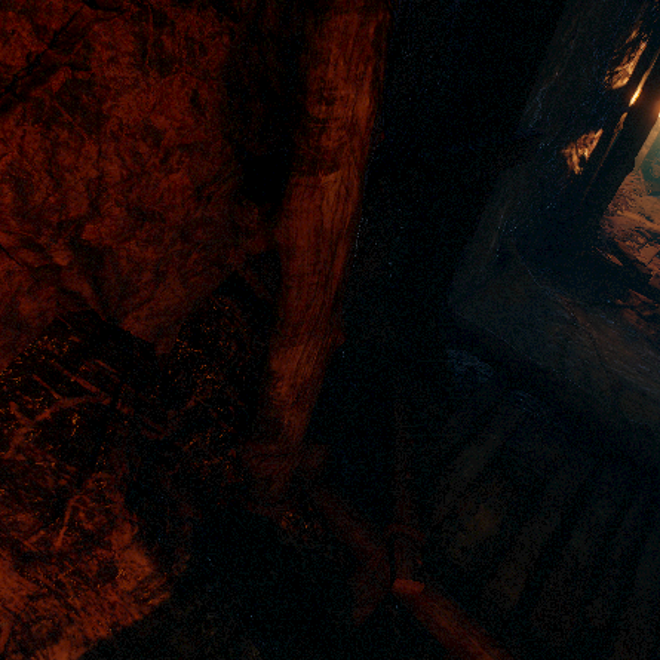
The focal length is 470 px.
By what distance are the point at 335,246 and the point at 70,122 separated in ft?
3.80

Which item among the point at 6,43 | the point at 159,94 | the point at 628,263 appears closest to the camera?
the point at 6,43

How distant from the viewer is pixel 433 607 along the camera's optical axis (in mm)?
3116

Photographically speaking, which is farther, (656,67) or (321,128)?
(656,67)

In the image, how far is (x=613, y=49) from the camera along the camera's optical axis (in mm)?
5635

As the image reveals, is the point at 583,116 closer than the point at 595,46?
No

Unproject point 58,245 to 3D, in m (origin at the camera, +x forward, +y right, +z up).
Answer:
(2.15, -1.20, 0.39)

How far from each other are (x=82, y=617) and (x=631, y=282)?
7.71m

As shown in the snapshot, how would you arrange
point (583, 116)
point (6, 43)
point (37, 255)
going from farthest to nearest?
point (583, 116) > point (37, 255) > point (6, 43)

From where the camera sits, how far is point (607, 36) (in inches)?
209

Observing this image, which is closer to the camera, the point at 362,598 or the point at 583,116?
the point at 362,598

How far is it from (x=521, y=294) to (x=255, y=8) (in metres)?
5.68

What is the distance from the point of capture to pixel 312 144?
5.88 ft

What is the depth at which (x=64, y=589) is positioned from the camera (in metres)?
2.86

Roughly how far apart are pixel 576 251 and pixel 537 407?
331 centimetres

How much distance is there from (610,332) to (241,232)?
6.18 metres

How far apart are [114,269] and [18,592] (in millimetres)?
1847

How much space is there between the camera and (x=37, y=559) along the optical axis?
2757mm

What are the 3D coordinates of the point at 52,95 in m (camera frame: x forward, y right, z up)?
(1.73, -1.02, 0.87)

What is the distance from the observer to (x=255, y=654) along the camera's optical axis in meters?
2.99

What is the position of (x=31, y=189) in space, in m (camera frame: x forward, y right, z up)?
(1.92, -1.19, 0.57)

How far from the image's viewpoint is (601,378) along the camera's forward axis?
5.63 meters

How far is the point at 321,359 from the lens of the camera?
2588mm
